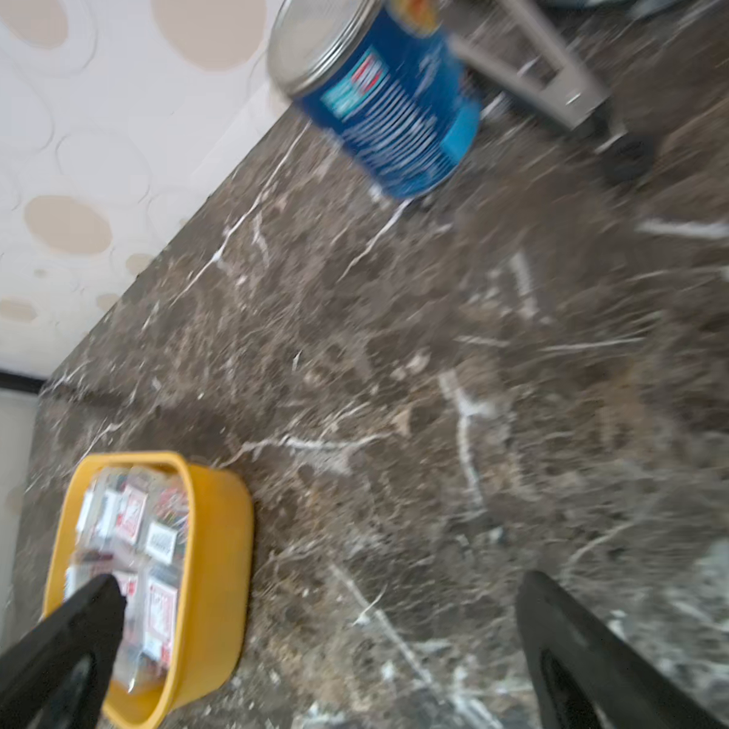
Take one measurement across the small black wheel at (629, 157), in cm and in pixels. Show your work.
Physical span ~ 2.1 cm
Edge pixels: (619, 137), (639, 177)
Apparent span = sqrt((639 - 619)**2 + (177 - 137)**2) = 45 px
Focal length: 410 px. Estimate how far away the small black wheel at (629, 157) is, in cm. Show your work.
Depth = focal length * physical span / apparent span = 410 * 2.1 / 45 = 19.1 cm
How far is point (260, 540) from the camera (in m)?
0.310
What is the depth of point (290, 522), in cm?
29.4
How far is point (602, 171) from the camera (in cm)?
20.5
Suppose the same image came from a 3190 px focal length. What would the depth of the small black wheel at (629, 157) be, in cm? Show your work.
Depth = focal length * physical span / apparent span = 3190 * 2.1 / 45 = 148.9 cm
